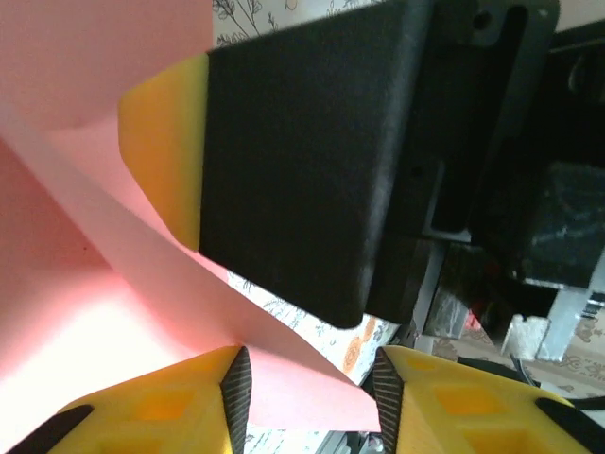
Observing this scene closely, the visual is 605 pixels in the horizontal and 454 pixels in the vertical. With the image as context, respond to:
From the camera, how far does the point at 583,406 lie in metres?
0.322

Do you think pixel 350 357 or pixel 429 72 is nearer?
pixel 429 72

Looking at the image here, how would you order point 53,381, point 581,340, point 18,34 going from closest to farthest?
point 18,34 < point 53,381 < point 581,340

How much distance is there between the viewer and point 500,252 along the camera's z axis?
0.203 feet

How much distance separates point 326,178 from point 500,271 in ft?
0.150

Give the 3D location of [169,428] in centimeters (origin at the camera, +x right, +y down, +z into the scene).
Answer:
(-2.1, 3.2, 5.8)

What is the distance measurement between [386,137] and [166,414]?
0.216 ft

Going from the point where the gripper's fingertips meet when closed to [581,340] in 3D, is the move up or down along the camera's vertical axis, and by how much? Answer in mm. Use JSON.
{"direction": "down", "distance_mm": 138}

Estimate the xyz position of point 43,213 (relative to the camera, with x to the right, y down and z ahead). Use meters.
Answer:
(-0.064, -0.004, 0.090)

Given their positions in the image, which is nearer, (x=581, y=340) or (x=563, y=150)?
(x=563, y=150)

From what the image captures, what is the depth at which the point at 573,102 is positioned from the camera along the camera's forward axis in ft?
0.197

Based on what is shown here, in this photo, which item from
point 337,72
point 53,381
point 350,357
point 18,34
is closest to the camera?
point 337,72

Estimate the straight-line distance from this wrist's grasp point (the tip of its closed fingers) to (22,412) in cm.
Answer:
7.7

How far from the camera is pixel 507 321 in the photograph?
0.069 metres

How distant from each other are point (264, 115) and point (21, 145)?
0.203 feet

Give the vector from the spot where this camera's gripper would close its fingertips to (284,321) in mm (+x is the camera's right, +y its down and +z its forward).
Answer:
(-14, 17, 110)

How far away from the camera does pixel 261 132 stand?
62 millimetres

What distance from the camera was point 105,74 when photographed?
0.313 ft

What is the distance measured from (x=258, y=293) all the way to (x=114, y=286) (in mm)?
76

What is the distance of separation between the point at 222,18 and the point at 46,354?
0.116 m

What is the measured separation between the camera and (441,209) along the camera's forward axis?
7.3 cm

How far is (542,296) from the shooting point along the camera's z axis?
0.069 m

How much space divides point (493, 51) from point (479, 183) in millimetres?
23

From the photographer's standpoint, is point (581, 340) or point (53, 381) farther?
point (581, 340)

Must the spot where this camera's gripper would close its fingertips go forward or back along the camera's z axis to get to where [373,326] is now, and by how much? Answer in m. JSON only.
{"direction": "forward", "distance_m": 0.262}

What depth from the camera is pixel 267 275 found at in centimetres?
7.0

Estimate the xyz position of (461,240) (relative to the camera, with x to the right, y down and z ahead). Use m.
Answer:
(0.031, 0.003, 0.073)
